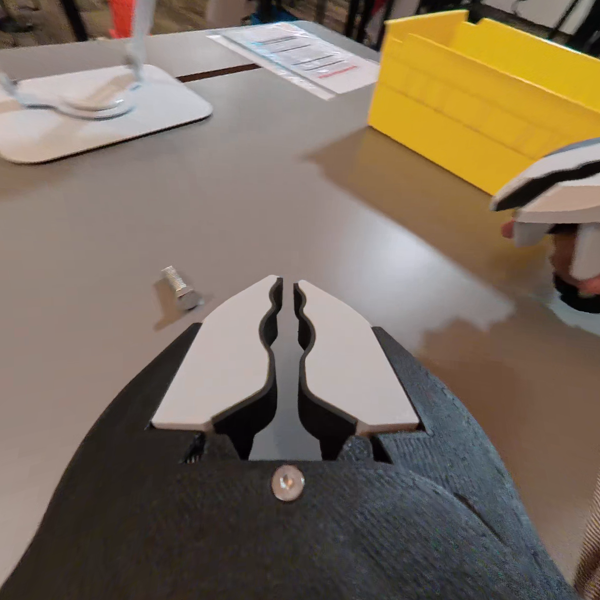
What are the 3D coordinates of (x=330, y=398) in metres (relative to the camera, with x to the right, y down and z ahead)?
(0.008, 0.026, 0.070)

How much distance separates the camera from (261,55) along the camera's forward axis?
1.551 feet

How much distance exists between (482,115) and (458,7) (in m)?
3.680

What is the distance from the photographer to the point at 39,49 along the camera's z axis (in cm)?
36.6

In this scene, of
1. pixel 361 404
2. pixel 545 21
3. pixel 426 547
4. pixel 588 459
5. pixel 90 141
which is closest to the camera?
pixel 426 547

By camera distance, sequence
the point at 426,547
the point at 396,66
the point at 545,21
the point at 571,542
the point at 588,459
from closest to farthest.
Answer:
the point at 426,547 → the point at 571,542 → the point at 588,459 → the point at 396,66 → the point at 545,21

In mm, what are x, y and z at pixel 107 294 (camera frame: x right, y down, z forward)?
(-138, -4, 190)

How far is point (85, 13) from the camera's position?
2.330 m

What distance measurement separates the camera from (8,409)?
144mm

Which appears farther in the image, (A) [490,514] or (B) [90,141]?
(B) [90,141]

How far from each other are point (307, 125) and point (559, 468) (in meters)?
0.419

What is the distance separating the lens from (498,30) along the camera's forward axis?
0.374 metres

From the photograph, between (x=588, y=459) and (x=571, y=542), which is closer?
(x=571, y=542)

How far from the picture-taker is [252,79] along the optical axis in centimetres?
41.6

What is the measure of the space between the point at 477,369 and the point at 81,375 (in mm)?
267

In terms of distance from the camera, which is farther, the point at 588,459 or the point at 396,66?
the point at 396,66

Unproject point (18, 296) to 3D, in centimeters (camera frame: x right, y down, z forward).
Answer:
(-19.2, -0.2, 17.8)

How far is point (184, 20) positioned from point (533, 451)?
3832 mm

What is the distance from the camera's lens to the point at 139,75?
0.341 meters

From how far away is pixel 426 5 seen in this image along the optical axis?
2.552 meters

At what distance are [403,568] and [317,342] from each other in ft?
0.179

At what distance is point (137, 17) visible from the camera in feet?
0.932

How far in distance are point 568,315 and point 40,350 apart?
409 millimetres
